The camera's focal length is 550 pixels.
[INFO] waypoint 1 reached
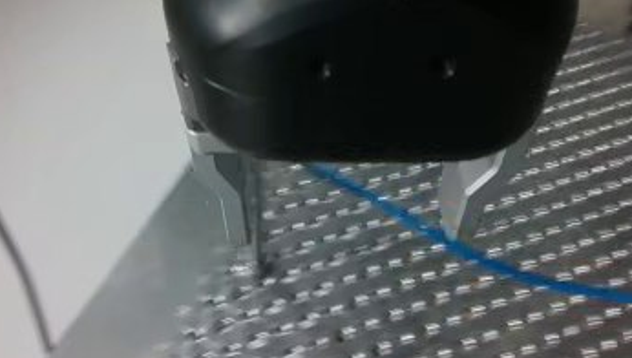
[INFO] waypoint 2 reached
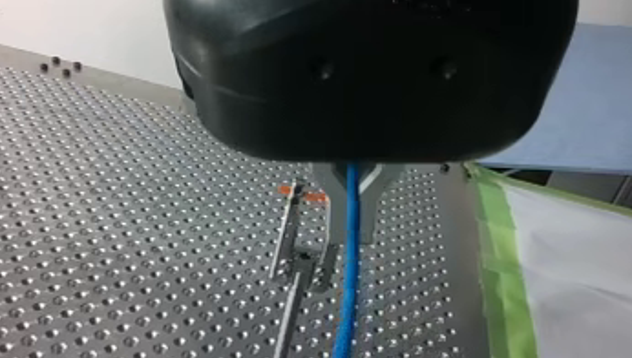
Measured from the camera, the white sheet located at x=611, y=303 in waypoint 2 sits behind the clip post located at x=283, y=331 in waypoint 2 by 0.228 metres.
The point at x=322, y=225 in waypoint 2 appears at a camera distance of 0.540 metres.
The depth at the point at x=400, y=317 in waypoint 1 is 0.297 metres.
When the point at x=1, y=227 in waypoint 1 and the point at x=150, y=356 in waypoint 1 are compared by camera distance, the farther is the point at x=1, y=227 in waypoint 1.
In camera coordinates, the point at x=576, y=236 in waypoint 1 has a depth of 0.334 metres.
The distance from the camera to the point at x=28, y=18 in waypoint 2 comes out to 1.155 metres.
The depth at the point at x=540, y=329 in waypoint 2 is 0.477 metres.
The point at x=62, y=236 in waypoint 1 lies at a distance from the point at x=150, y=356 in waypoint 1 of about 0.103 metres.
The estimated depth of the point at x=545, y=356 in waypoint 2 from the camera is 0.448 metres.
